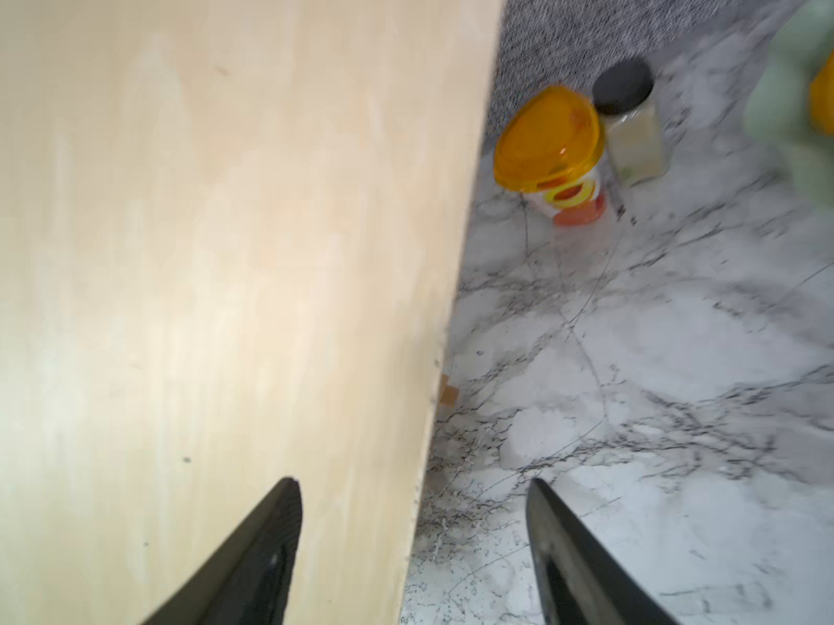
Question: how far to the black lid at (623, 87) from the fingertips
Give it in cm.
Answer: Looks like 33.3 centimeters.

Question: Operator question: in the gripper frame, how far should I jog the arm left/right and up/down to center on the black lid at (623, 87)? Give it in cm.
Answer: The alignment correction needed for the black lid at (623, 87) in the gripper frame is 16.9 centimeters to the right and 10.8 centimeters up.

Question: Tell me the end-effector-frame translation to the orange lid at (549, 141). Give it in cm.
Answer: 11.6 centimeters to the right, 7.0 centimeters up and 27.0 centimeters forward in the hand's frame.

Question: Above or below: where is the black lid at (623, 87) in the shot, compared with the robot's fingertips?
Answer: The black lid at (623, 87) appears above the robot's fingertips in the shot.

